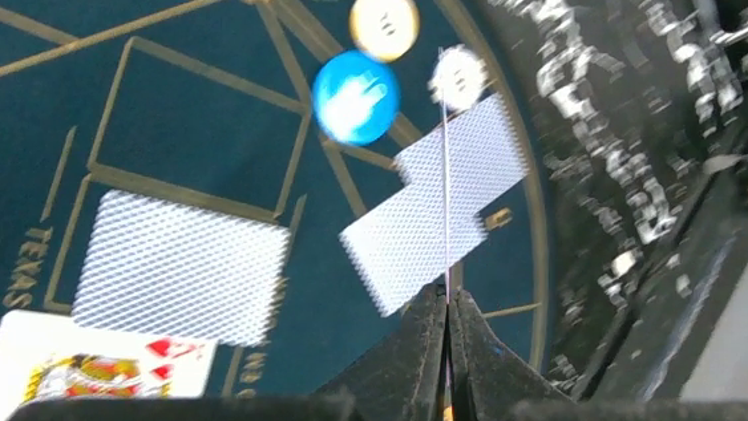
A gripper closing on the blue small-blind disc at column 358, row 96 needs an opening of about 4.9 centimeters.
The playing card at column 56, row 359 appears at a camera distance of 25.0 centimeters.
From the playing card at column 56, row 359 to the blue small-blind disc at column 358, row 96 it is 19.2 centimeters.
